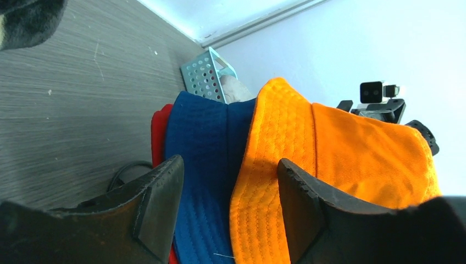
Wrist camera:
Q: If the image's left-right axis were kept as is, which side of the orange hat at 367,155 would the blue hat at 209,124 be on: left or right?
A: Left.
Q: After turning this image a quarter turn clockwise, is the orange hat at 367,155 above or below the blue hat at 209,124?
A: Below.
